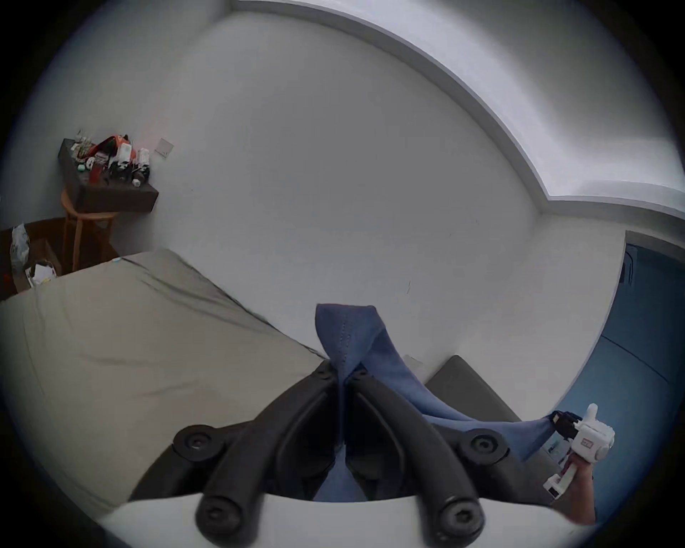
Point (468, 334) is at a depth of 125.8 cm.
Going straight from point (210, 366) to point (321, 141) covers 115.2 cm.
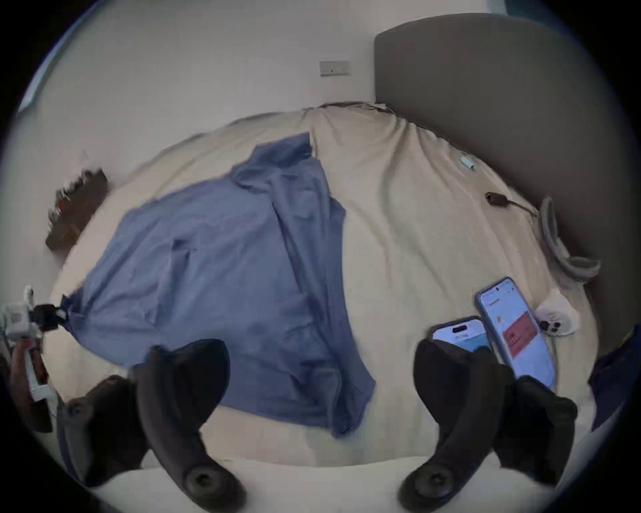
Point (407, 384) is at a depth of 12.2 cm.
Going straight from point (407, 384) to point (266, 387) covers 11.6 cm.
